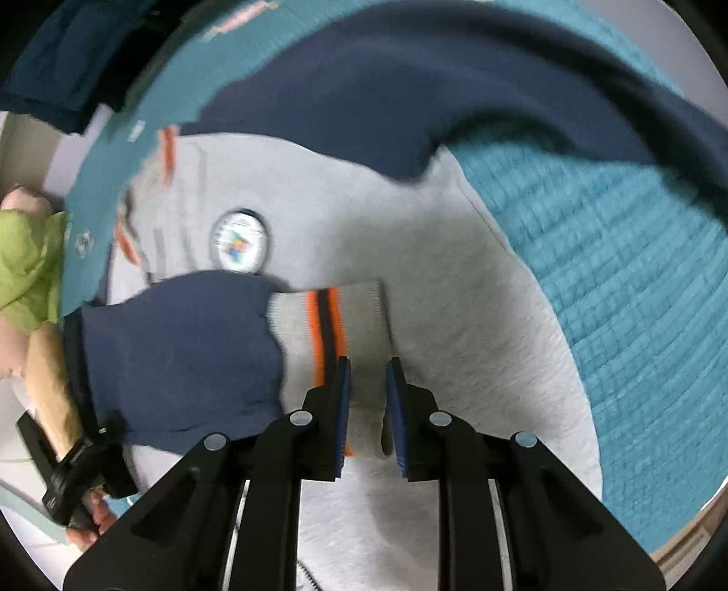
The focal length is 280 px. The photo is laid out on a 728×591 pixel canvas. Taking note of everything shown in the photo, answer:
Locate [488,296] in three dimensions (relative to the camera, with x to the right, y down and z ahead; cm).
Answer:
(5.8, -0.1, 12.1)

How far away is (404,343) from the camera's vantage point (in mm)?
130

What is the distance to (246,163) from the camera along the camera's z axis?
175mm

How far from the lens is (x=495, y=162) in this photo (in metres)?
0.12

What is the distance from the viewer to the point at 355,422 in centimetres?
13.1

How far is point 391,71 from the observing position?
0.12m

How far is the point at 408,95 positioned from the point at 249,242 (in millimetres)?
125

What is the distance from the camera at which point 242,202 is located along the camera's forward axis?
0.557ft

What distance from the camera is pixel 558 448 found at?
0.10 m

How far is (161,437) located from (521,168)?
329mm

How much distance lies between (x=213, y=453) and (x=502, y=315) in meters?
0.12

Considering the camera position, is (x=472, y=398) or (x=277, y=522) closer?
(x=277, y=522)

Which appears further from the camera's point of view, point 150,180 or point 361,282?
point 150,180

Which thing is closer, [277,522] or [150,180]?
[277,522]

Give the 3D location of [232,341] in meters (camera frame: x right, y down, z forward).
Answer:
(-0.078, 0.026, 0.153)

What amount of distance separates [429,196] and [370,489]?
0.16 m

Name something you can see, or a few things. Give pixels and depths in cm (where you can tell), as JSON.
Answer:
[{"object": "grey zip jacket", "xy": [455, 318], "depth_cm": 12.5}, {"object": "teal quilted bed cover", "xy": [637, 282]}, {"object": "round chest badge", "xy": [239, 241], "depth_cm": 16.1}, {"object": "green cloth", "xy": [23, 264]}]

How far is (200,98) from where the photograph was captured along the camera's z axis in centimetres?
20.7
